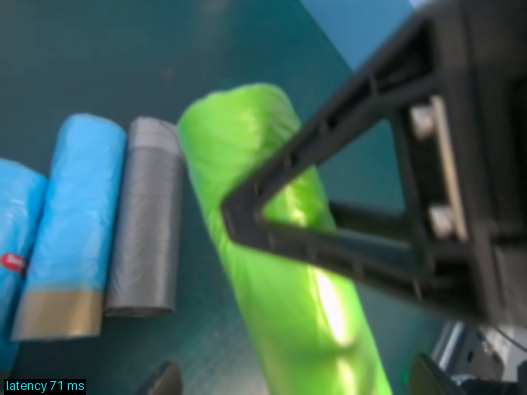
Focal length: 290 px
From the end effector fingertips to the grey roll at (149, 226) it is 6.3 inches.
